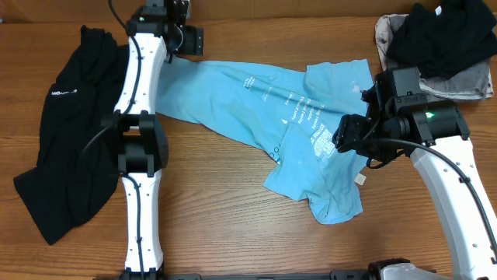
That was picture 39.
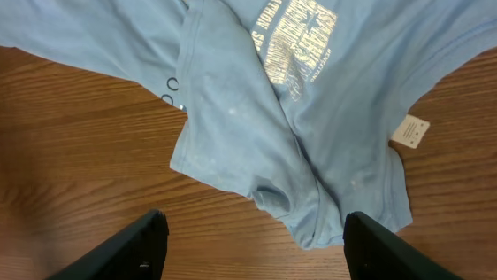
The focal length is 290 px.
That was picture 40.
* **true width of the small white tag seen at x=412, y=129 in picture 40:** 2.2cm
